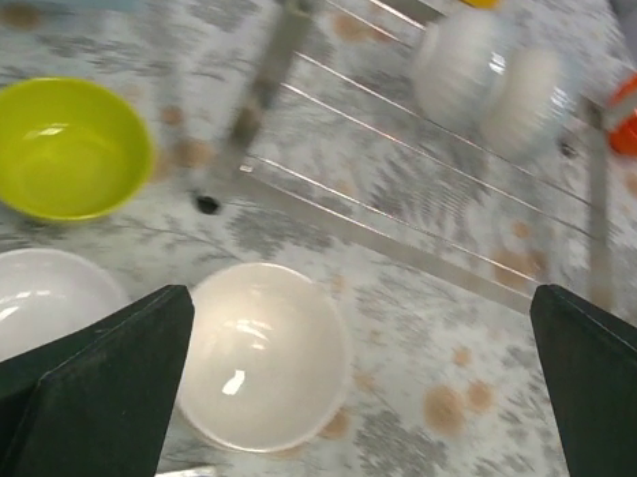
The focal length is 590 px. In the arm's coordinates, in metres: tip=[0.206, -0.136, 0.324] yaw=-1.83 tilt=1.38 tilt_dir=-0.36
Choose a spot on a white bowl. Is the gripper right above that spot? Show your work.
White bowl: pixel (32, 295)
Where the gripper would land: (158, 432)
Error right in the picture ≈ -0.095 m
Error up in the picture ≈ 0.076 m
Picture right, in the arm's axes = (cos(yaw), sin(yaw)) = (cos(-1.83), sin(-1.83)) = (-0.256, -0.967)
Picture up, in the arm's axes = (-sin(yaw), cos(yaw)) = (0.967, -0.256)
Move = error right * picture right + error up * picture up = -0.095 * (-0.256, -0.967) + 0.076 * (0.967, -0.256) = (0.098, 0.072) m
Target = tip + move = (0.206, -0.136) + (0.098, 0.072) = (0.304, -0.064) m
Length of the move = sqrt(0.098^2 + 0.072^2) = 0.122 m
Lined up (within 0.02 m)? 0.122 >= 0.02, so no
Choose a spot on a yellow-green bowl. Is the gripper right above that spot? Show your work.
Yellow-green bowl: pixel (59, 149)
Where the gripper would land: (158, 432)
Error right in the picture ≈ -0.105 m
Error up in the picture ≈ 0.194 m
Picture right, in the arm's axes = (cos(yaw), sin(yaw)) = (cos(-1.83), sin(-1.83)) = (-0.256, -0.967)
Picture up, in the arm's axes = (-sin(yaw), cos(yaw)) = (0.967, -0.256)
Move = error right * picture right + error up * picture up = -0.105 * (-0.256, -0.967) + 0.194 * (0.967, -0.256) = (0.214, 0.052) m
Target = tip + move = (0.206, -0.136) + (0.214, 0.052) = (0.420, -0.084) m
Length of the move = sqrt(0.214^2 + 0.052^2) = 0.220 m
Lined up (within 0.02 m)? 0.220 >= 0.02, so no
